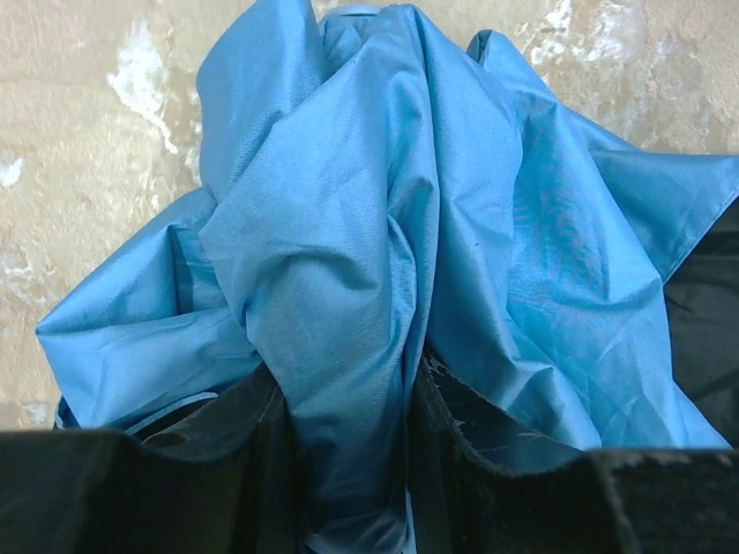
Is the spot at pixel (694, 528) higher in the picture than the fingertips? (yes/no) no
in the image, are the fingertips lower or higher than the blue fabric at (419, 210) lower
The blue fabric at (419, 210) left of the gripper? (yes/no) no
